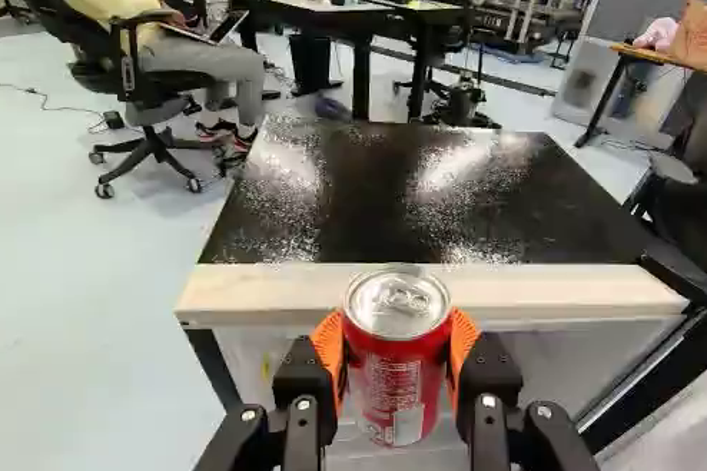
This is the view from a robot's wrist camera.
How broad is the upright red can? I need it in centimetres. 4.6 cm
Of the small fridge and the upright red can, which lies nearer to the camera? the upright red can
